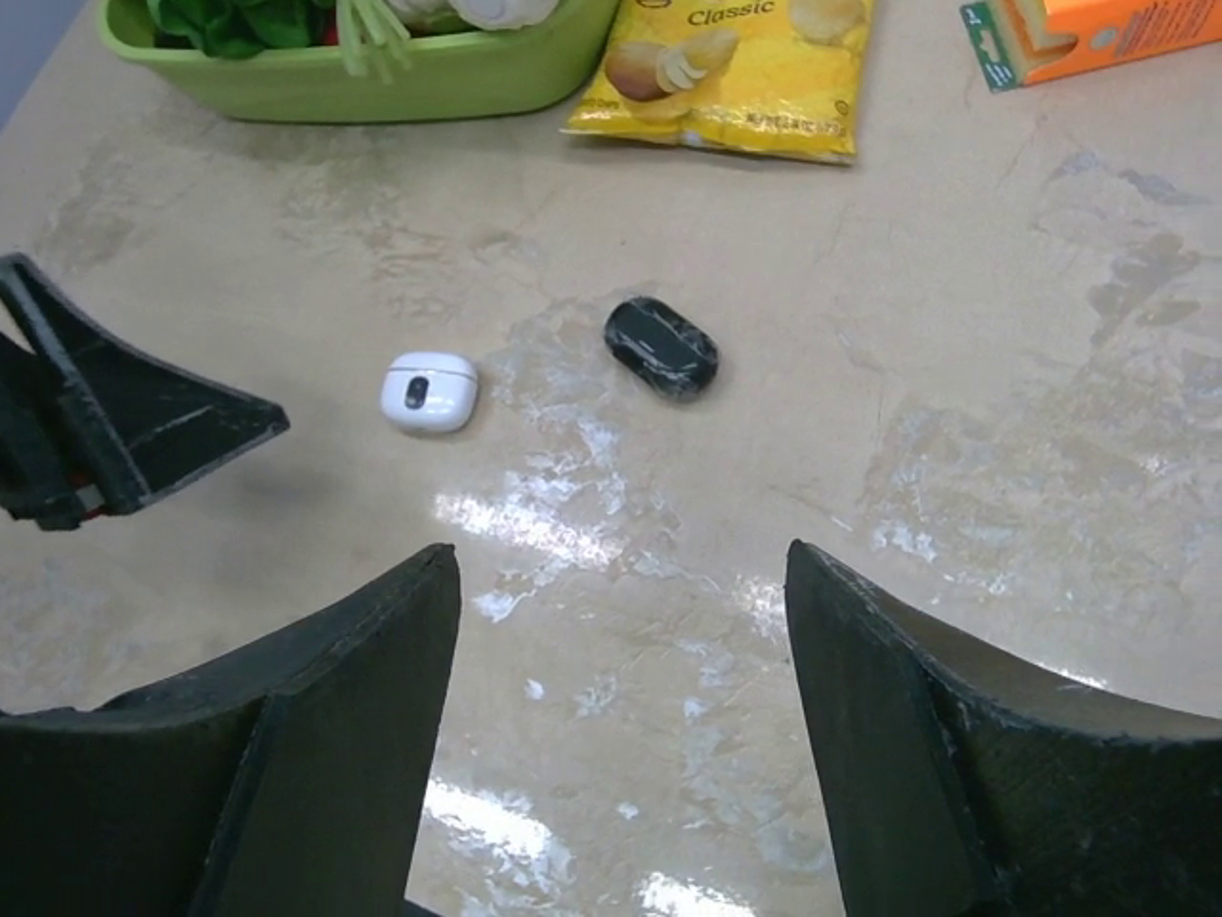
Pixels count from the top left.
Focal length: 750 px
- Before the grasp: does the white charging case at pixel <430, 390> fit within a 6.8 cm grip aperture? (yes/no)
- Yes.
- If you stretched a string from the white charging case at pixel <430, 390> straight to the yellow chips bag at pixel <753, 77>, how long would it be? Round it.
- roughly 25 cm
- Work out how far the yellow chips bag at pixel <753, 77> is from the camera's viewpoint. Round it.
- Roughly 42 cm.
